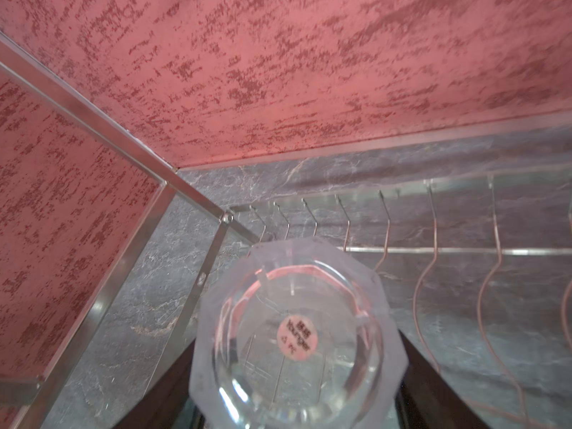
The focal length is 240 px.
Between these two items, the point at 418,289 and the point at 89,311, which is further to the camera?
the point at 418,289

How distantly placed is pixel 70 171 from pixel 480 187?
0.743 m

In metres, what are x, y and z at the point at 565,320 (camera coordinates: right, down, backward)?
(0.180, 0.064, -0.149)

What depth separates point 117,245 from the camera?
631 millimetres

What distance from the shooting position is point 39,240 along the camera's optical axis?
0.522 metres

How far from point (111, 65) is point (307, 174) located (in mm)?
374

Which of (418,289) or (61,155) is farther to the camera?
(61,155)

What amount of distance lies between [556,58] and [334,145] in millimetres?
240

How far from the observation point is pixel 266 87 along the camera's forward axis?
331mm

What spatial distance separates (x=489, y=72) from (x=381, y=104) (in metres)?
0.104

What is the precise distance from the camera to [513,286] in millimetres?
173

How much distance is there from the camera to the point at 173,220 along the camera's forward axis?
20.05 inches

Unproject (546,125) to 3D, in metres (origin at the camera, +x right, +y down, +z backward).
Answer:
(0.241, -0.077, -0.211)

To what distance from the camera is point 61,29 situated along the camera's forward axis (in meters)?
0.381

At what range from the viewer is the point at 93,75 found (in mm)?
457

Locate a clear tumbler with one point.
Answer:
(293, 334)

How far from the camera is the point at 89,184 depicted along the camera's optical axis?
582mm

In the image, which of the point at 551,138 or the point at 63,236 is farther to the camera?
the point at 63,236
